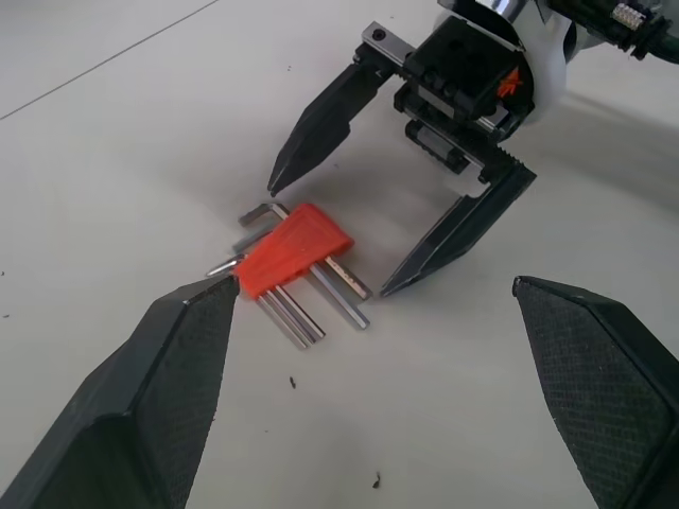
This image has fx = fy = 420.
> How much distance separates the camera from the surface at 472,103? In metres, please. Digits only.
0.152
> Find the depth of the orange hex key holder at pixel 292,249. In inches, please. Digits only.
6.9
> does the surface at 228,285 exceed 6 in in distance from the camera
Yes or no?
no
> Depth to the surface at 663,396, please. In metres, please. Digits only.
0.060
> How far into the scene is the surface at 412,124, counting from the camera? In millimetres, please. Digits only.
199
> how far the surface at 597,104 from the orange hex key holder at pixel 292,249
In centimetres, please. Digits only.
21.2
